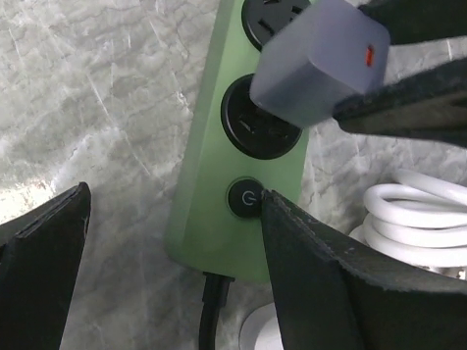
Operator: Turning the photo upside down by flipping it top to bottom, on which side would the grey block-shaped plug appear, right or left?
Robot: right
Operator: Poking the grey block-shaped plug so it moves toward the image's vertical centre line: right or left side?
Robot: right
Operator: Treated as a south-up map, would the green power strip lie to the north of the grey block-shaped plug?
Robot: yes
